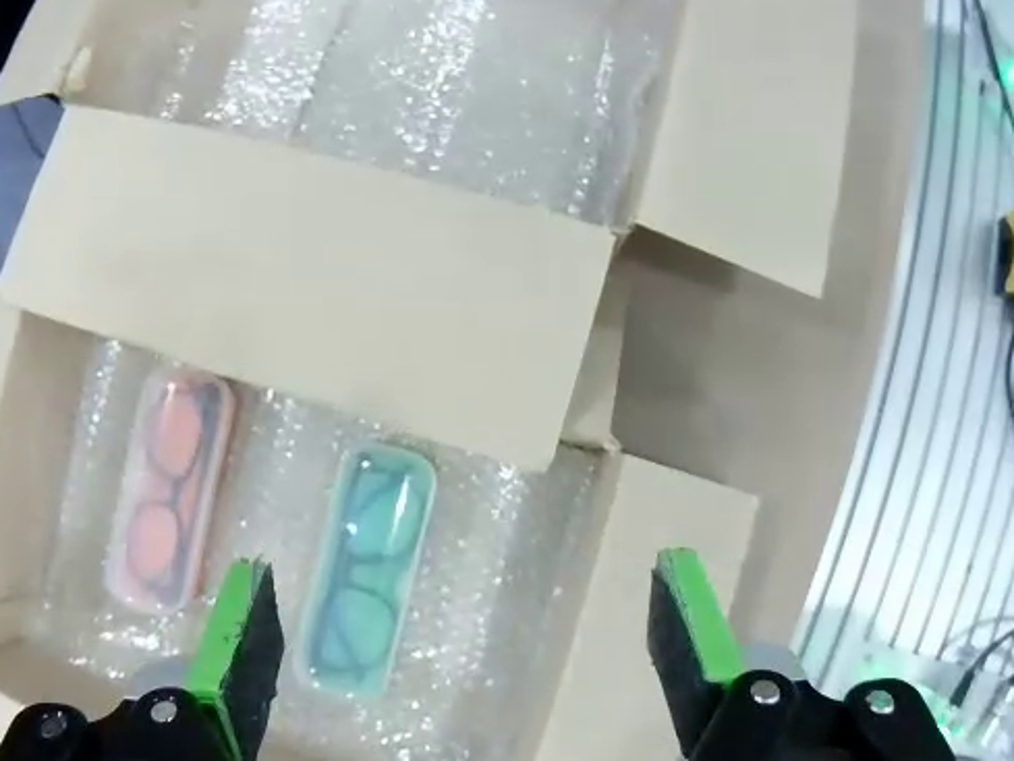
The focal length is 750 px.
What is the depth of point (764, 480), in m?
0.46
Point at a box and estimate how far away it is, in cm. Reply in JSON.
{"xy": [293, 229], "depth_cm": 40.6}
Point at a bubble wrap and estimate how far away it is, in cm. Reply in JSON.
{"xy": [509, 527], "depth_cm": 46.7}
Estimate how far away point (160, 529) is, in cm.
48.2
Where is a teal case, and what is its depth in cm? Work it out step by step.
Position in the image: (388, 482)
Endpoints: (322, 559), (411, 579)
Size in the image = sqrt((411 - 322)^2 + (579 - 559)^2) = 91 px
Actual size ≈ 5.4 cm
Depth = focal length * actual size / size in the image = 750 * 5.4 / 91 = 44.5 cm
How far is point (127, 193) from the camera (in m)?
0.42
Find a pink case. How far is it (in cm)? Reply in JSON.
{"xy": [187, 405], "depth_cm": 48.9}
